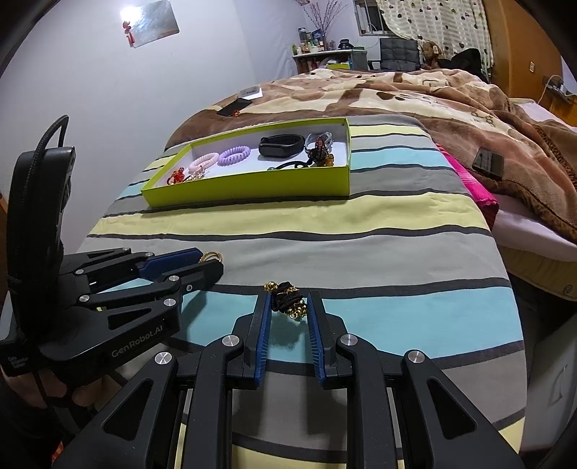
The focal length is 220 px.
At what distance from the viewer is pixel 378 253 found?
0.152m

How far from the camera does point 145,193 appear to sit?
0.260 meters

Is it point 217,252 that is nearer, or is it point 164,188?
point 217,252

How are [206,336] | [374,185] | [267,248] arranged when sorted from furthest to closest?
1. [374,185]
2. [267,248]
3. [206,336]

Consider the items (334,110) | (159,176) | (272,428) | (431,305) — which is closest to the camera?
(272,428)

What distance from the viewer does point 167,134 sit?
131.3cm

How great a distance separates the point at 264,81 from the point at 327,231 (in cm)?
226.6

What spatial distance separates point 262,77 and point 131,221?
2164 mm

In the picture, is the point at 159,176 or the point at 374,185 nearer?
the point at 374,185

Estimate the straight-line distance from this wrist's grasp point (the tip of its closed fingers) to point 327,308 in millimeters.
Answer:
26

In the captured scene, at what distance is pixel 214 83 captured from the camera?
1.409 metres

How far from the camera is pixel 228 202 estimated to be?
23.6 centimetres

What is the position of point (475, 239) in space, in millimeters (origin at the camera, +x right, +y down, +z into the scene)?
(155, -3, 134)

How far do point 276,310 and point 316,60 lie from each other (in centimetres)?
279.7

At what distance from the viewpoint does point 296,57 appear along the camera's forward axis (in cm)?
188.1

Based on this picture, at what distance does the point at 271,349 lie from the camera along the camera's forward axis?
122mm

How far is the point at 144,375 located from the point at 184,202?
0.794 feet

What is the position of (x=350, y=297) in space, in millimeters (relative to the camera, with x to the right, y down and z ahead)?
(41, 35, 135)

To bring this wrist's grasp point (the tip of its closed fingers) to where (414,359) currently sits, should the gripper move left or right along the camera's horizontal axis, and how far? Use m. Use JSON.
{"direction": "right", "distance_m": 0.043}

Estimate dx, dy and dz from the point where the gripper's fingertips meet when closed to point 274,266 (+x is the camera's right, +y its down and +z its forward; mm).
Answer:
(-11, -19, 36)

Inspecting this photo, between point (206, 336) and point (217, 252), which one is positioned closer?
point (206, 336)

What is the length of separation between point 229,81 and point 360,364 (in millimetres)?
2100

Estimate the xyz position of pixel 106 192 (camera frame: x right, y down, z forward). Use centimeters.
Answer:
(-122.9, -33.6, 110.8)

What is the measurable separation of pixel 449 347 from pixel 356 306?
0.067 metres

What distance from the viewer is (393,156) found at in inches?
9.19

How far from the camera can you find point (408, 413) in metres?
0.046

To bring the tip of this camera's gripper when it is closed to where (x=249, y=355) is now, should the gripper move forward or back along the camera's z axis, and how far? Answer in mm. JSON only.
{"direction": "back", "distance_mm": 59}
